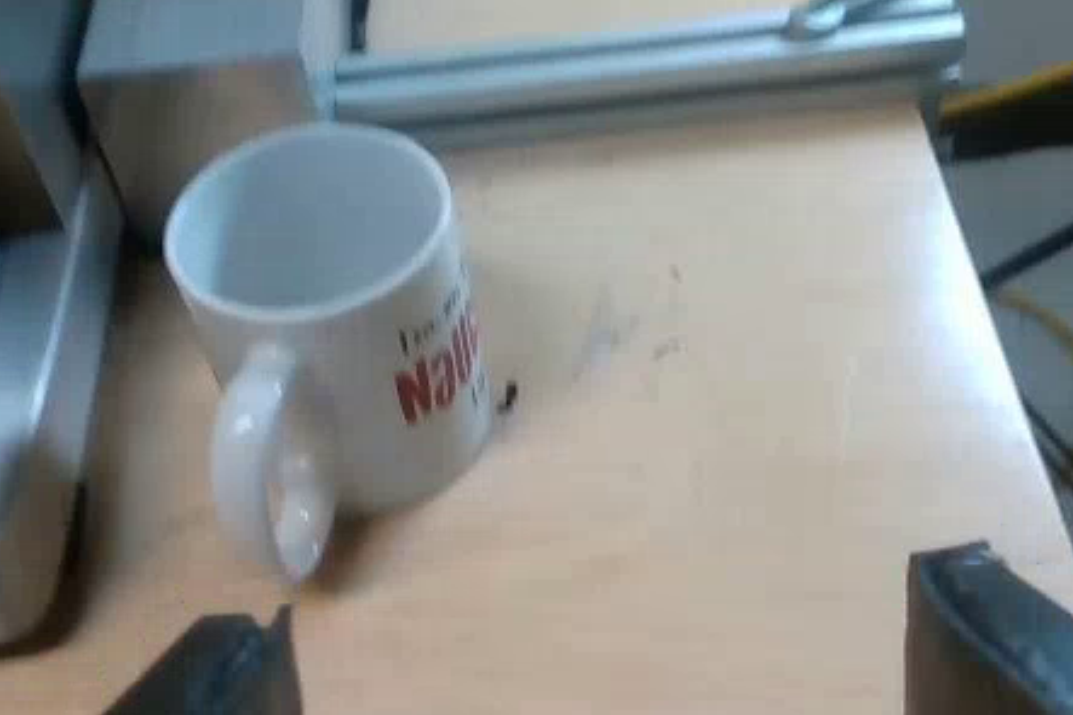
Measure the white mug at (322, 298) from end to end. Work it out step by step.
Real size ~ 11.9 cm
Edges: (288, 128), (366, 511)
Size in pixels = sqrt((366 - 288)**2 + (511 - 128)**2) = 391 px
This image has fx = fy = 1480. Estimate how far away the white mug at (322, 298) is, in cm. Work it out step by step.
Depth = focal length * real size / size in pixels = 1480 * 11.9 / 391 = 45.0 cm
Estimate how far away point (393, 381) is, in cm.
42.1
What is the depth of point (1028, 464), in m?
0.455
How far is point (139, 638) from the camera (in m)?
0.440
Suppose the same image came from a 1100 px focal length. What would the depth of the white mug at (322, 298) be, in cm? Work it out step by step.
Depth = focal length * real size / size in pixels = 1100 * 11.9 / 391 = 33.5 cm
